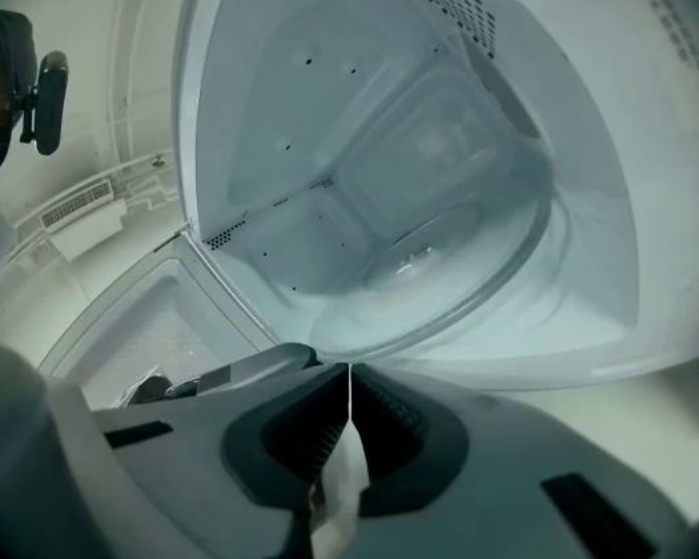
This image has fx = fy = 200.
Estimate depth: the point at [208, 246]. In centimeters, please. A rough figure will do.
22 cm
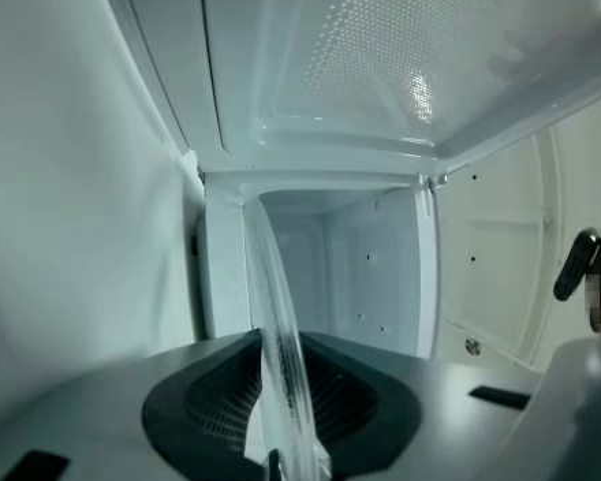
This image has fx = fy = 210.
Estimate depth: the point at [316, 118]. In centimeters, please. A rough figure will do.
11 cm
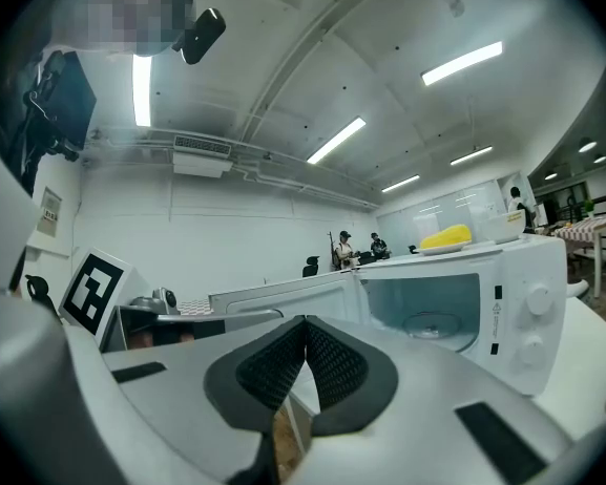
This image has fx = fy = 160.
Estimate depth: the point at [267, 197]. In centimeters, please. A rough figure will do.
356 cm
